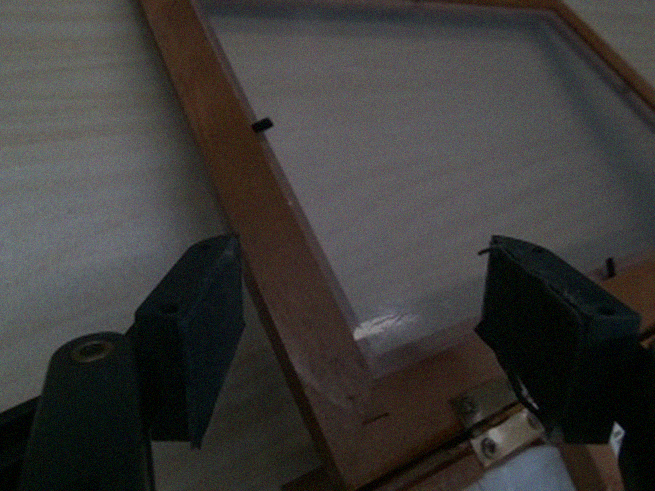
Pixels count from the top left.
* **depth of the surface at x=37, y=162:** 13.4 centimeters
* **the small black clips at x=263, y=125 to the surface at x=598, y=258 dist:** 18.4 centimeters
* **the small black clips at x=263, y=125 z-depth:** 13.1 centimeters
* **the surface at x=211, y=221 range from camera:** 14.9 centimeters
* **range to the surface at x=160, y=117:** 15.7 centimeters
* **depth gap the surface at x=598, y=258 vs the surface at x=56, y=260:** 9.6 centimeters
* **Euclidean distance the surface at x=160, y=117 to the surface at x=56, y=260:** 6.2 centimeters
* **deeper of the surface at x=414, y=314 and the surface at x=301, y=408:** the surface at x=414, y=314
